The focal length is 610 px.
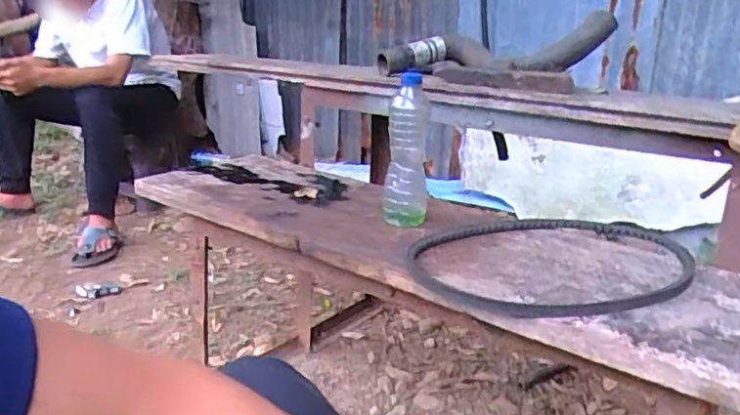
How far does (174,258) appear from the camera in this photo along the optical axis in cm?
184.7

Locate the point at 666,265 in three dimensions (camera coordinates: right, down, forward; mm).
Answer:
(391, 76, 827)

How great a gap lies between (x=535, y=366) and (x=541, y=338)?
76.5cm

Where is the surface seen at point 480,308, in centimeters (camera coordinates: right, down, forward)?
(12.5, 11.4, 70.1)

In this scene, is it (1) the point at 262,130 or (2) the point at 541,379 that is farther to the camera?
(1) the point at 262,130

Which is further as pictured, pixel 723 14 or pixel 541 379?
pixel 723 14

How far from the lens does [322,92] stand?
1206mm

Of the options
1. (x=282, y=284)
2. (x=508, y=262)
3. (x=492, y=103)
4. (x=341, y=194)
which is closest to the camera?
(x=508, y=262)

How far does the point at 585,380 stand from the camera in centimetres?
136.2

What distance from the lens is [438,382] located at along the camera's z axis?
133.2 centimetres

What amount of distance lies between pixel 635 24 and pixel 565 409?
115.2cm

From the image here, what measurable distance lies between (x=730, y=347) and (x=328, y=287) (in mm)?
1239

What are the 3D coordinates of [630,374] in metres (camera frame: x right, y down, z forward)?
(0.263, 0.169, 0.636)

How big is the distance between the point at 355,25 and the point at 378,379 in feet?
5.393

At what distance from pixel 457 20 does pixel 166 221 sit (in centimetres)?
155.2

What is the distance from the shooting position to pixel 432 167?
8.807 feet

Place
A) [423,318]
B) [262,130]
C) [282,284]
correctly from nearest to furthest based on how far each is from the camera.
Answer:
[423,318] → [282,284] → [262,130]

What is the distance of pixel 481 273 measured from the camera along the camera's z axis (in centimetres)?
77.2

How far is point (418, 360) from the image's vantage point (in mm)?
1411

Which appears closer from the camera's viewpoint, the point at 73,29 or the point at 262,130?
the point at 73,29

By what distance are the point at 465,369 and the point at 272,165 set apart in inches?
25.23

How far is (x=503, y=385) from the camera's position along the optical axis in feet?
4.316

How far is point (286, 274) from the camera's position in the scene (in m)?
1.820
